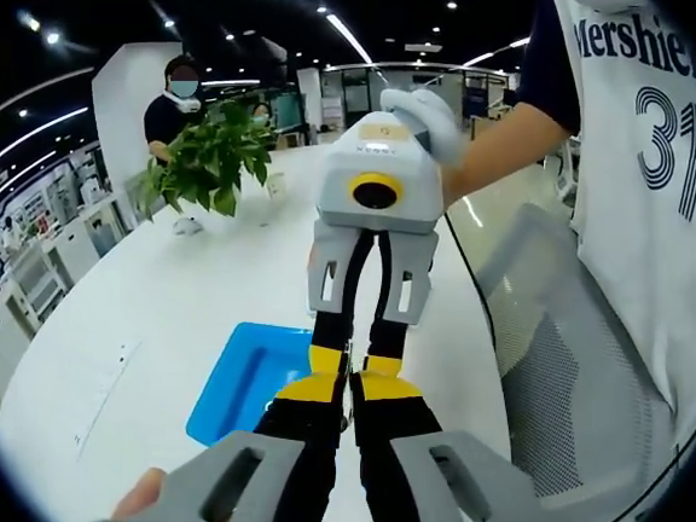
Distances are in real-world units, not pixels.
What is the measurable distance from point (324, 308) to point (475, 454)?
0.410 feet

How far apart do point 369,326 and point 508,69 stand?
7.094m

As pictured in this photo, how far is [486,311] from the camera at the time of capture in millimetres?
356

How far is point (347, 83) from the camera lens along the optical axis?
207.07 inches

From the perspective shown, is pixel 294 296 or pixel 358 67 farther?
pixel 358 67

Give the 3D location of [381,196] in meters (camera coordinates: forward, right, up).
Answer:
(0.131, 0.018, 0.034)

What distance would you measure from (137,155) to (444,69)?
639.6cm

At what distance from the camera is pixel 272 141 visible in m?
0.606

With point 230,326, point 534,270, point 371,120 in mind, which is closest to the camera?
point 371,120

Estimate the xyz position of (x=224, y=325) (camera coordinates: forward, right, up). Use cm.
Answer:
(37.4, -20.2, -10.6)

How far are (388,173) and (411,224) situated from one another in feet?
0.149

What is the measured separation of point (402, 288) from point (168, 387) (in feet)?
1.175

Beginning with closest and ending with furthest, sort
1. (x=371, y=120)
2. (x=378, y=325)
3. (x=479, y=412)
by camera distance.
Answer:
(x=371, y=120) → (x=378, y=325) → (x=479, y=412)

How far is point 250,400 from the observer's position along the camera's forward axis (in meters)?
0.266

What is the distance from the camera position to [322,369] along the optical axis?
0.473ft

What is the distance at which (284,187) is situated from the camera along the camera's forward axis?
0.786 meters

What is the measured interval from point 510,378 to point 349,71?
6.779 m

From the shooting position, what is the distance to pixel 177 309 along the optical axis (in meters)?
0.408

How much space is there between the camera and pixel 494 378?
0.257m

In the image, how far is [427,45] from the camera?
395.8cm

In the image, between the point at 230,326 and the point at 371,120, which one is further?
the point at 230,326

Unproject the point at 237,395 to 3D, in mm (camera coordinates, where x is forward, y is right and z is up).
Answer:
(268, -138, -170)

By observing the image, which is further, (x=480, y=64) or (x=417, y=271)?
(x=480, y=64)
